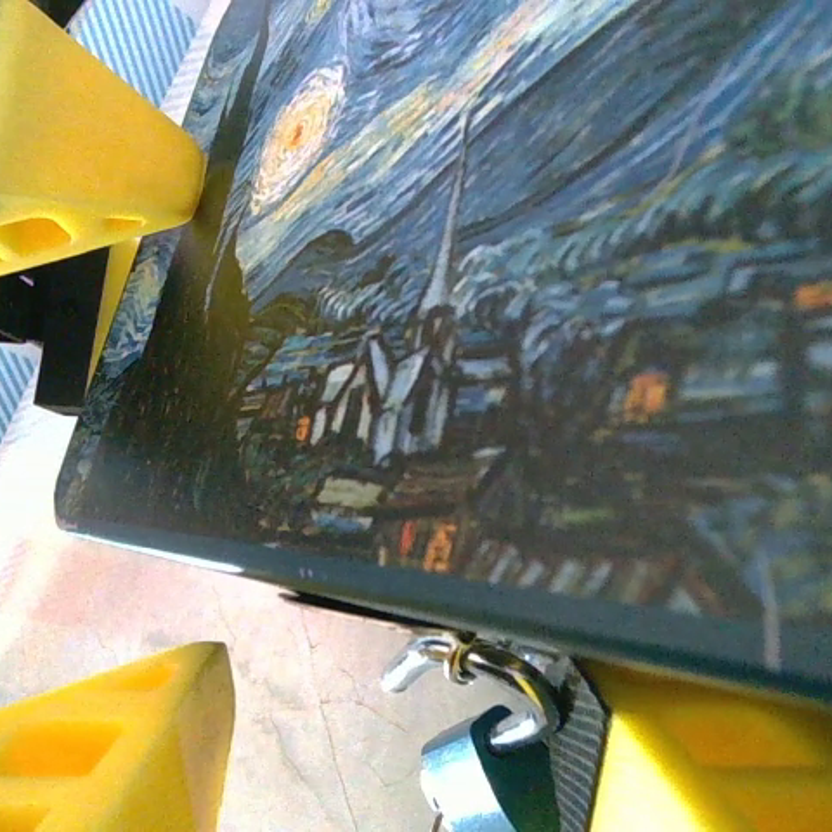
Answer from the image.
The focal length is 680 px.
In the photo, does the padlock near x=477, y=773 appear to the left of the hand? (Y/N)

N

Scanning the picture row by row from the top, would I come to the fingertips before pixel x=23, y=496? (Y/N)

N

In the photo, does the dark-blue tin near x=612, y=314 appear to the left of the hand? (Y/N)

N

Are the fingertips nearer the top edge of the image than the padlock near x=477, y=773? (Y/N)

Y

